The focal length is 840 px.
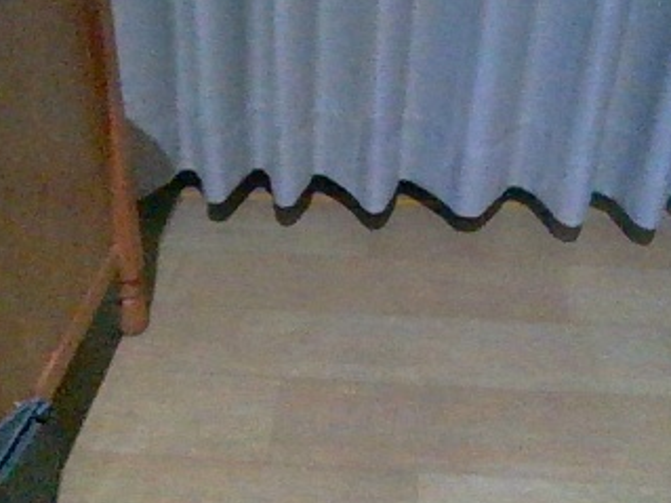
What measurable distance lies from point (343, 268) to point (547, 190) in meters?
0.316

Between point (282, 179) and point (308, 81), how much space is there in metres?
0.148

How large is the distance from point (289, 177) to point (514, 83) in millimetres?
330

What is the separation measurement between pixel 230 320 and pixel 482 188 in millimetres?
405

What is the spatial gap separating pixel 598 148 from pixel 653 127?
0.080 meters

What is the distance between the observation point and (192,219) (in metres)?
1.225

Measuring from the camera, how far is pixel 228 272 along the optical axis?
1.112 m

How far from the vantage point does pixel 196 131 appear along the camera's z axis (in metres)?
1.153

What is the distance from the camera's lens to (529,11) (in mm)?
1056

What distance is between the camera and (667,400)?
35.58 inches

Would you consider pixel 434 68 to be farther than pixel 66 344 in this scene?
Yes

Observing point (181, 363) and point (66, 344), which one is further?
point (181, 363)

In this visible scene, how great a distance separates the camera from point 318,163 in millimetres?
1176

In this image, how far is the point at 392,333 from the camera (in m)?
1.002

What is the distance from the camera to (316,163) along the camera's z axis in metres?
1.177

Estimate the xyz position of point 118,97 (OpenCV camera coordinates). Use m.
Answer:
(-0.224, -0.159, 0.860)

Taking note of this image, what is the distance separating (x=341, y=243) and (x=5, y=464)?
108.8 centimetres

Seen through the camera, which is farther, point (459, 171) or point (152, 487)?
point (459, 171)

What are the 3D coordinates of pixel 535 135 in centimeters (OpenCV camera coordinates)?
(27.5, -16.0, 115.5)

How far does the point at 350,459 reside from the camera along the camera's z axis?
829 mm

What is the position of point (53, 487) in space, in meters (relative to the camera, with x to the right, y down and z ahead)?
(-0.034, 0.028, 0.099)
